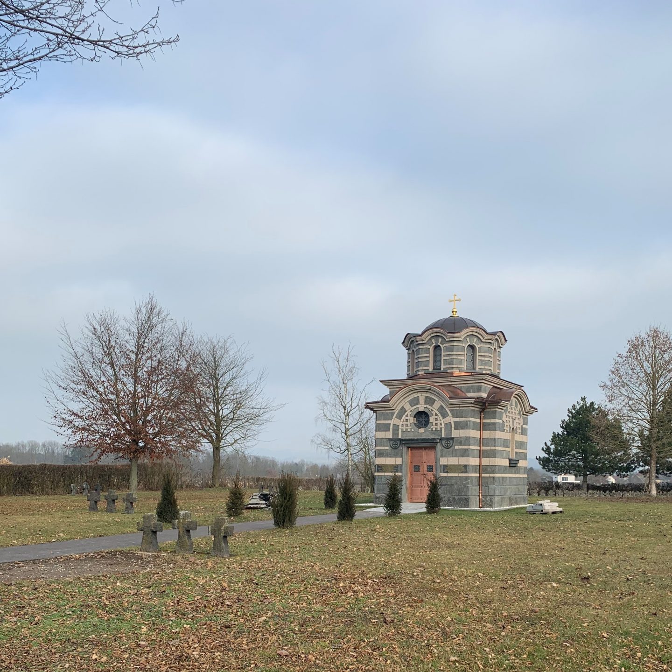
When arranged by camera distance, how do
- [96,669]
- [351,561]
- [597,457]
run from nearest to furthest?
[96,669], [351,561], [597,457]

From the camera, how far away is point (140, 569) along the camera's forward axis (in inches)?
457

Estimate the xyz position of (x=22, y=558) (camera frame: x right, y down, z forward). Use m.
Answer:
(-5.68, 4.03, 12.71)

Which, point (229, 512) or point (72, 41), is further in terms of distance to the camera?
point (229, 512)

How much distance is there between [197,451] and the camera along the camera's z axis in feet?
121

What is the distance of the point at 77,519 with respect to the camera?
20.6 metres

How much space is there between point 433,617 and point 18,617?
508cm

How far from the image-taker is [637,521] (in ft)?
78.7

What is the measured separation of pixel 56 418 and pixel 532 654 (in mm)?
31140

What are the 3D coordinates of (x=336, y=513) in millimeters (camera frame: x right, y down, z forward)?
(25, 6278, 24828)

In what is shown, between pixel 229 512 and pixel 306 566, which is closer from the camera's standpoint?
pixel 306 566

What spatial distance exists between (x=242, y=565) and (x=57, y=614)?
4404mm

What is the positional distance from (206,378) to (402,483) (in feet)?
70.7

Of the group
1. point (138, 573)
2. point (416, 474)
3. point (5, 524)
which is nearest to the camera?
point (138, 573)

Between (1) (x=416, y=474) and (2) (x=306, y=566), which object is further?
(1) (x=416, y=474)

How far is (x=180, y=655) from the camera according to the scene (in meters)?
7.29

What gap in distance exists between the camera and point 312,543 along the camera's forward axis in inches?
623

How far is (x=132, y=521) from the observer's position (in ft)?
65.8

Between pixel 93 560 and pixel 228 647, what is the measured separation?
5.86m

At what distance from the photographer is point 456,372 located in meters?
30.8

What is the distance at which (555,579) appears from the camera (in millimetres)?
11992

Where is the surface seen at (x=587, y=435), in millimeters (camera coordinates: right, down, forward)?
(19471, 7683, 54406)

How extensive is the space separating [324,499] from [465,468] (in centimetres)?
579
